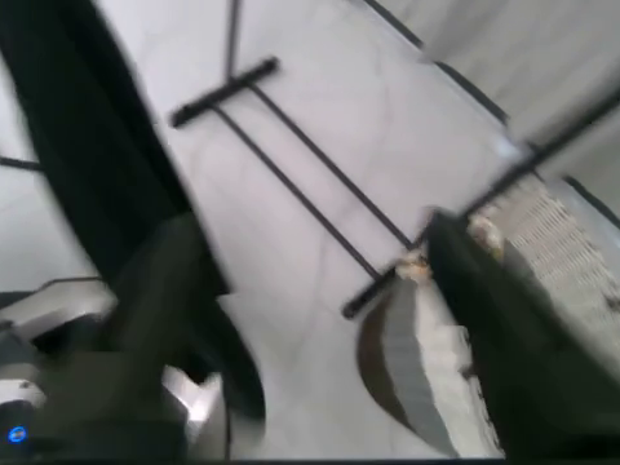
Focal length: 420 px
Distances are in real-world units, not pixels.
Query: Tell me the distance between the point at column 376, row 375 and the point at column 252, row 242.
Result: Close to 0.449m.
Query: Tell me the distance between the point at column 158, row 48 and the point at column 274, row 253.
Result: Close to 0.751m.
Query: Tell me the distance between the point at column 249, row 253 and the point at column 231, row 212.
Result: Close to 0.127m.
Query: Estimate depth: the point at column 252, row 242.
Result: I'd say 1.105m.
Query: How far does the camera sit from the point at column 274, row 253?
Result: The depth is 1.106m.
